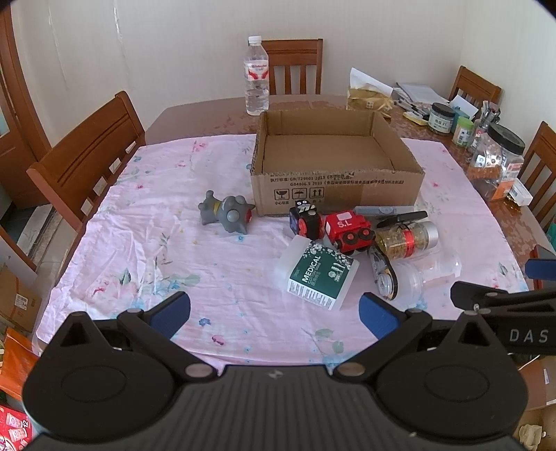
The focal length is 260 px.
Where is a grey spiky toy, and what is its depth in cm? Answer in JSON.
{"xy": [232, 212], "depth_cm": 34.4}
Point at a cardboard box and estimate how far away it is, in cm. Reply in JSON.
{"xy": [340, 160], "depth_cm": 45.6}
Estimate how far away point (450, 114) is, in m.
0.521
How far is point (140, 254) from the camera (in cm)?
33.6
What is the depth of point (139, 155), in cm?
53.1
